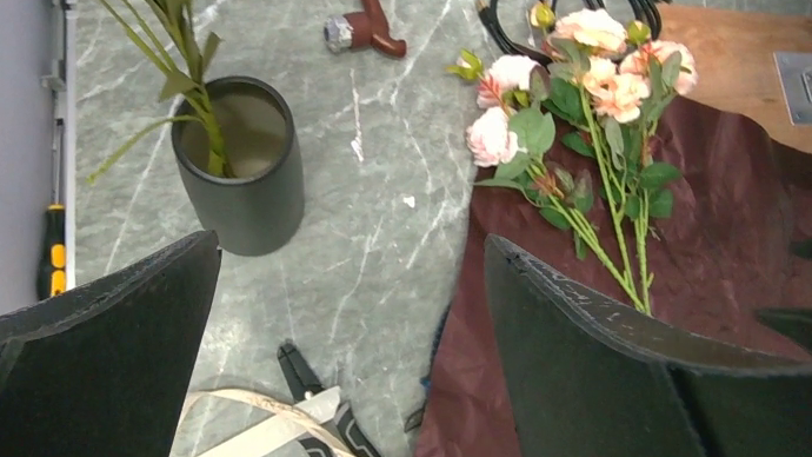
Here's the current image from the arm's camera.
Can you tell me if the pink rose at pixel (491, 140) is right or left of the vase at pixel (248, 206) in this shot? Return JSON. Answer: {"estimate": "right"}
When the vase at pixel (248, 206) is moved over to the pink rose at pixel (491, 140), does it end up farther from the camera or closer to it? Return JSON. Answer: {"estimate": "farther"}
